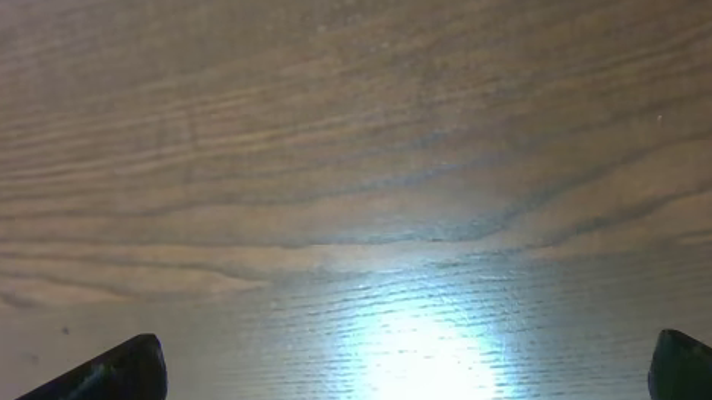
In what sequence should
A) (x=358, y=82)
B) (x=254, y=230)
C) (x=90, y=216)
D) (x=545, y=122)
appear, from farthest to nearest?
(x=90, y=216) → (x=254, y=230) → (x=358, y=82) → (x=545, y=122)

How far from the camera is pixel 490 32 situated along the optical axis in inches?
9.10

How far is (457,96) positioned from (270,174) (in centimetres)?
11.2

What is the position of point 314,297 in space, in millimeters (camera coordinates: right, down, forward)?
(-23, 56, 287)

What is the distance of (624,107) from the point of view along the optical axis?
0.217m

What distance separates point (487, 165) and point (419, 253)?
5.9 centimetres

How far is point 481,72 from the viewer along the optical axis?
0.773 feet

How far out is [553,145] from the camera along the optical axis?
9.08 inches

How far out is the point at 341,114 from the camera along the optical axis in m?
0.262

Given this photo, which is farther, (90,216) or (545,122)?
(90,216)

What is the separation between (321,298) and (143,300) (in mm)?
122

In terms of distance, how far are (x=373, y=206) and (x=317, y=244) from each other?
0.133 ft

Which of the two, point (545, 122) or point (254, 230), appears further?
point (254, 230)

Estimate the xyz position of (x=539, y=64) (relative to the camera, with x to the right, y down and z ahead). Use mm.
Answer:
(87, -64, 226)

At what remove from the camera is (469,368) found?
0.866ft

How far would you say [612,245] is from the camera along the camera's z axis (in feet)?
0.753

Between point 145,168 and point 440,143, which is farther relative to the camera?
point 145,168

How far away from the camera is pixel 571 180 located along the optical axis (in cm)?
23.0

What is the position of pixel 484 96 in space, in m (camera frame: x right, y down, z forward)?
(0.063, -0.051, 0.237)

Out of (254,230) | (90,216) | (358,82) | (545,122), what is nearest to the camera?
(545,122)

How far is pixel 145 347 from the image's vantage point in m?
0.094

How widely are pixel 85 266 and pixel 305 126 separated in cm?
18.1

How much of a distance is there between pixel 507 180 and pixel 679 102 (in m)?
0.085
